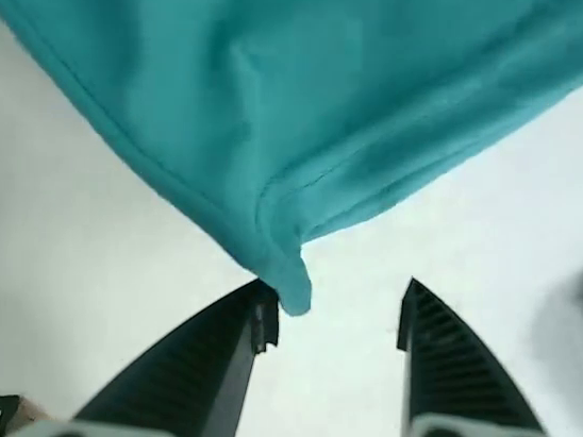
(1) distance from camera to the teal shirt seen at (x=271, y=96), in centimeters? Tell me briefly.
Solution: The camera sees the teal shirt seen at (x=271, y=96) at a depth of 15.2 centimeters.
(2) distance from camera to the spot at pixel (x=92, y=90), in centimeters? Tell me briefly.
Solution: The camera sees the spot at pixel (x=92, y=90) at a depth of 15.0 centimeters.
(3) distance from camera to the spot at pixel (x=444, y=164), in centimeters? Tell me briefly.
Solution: The camera sees the spot at pixel (x=444, y=164) at a depth of 16.3 centimeters.
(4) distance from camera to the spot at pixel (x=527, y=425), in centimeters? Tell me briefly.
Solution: The camera sees the spot at pixel (x=527, y=425) at a depth of 7.8 centimeters.
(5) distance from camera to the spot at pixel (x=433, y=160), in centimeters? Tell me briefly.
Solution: The camera sees the spot at pixel (x=433, y=160) at a depth of 15.8 centimeters.
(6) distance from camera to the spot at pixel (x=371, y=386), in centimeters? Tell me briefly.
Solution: The camera sees the spot at pixel (x=371, y=386) at a depth of 20.3 centimeters.
